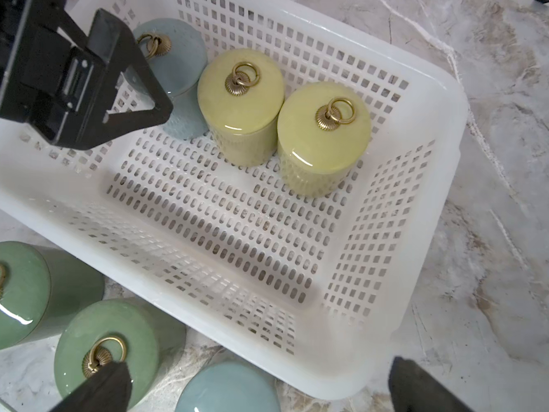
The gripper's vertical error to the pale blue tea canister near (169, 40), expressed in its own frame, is 109 millimeters up.
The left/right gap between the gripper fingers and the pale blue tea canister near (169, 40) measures 84 millimeters to the left.
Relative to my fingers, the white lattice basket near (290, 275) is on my right.
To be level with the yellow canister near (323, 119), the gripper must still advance 179 millimeters.
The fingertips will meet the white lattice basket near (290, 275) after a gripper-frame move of 30 millimeters to the right, 102 millimeters down and 185 millimeters forward.
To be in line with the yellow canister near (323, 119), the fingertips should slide 50 millimeters to the right.
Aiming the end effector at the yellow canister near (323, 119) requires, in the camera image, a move up.
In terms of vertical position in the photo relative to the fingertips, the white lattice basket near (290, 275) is further up.
